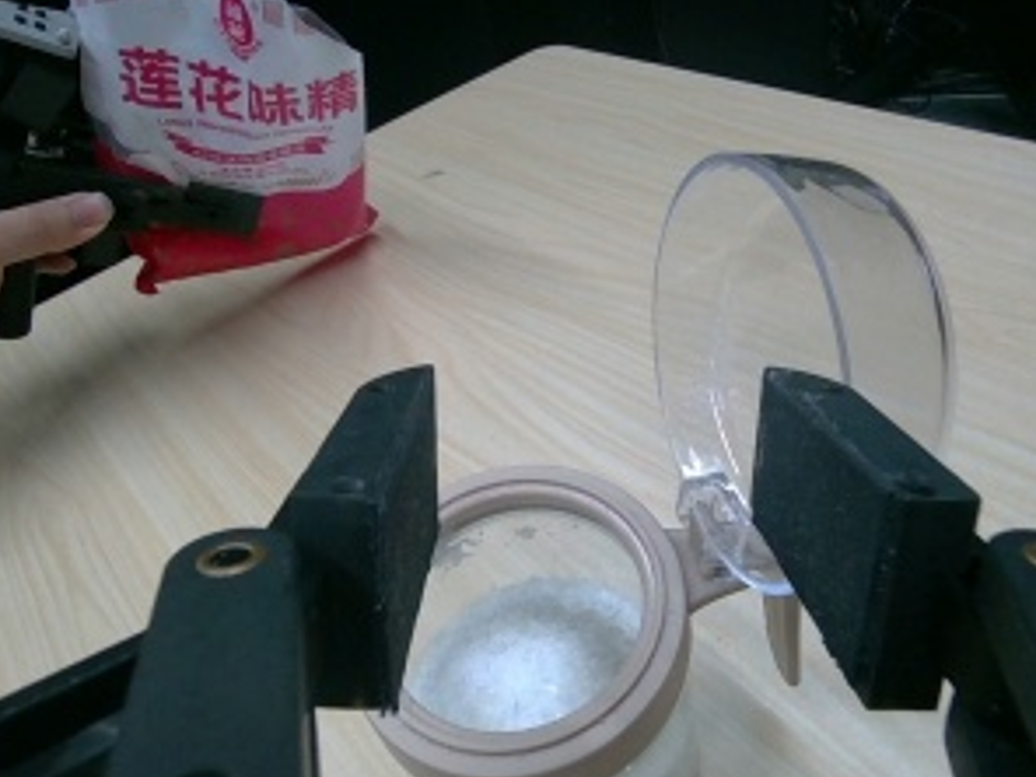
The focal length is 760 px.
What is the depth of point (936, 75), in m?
1.64
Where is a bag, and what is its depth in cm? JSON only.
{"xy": [222, 89], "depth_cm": 35.2}
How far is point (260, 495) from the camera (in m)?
0.34
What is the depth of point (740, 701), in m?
0.24
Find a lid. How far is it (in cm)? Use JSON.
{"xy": [761, 215], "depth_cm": 14.6}
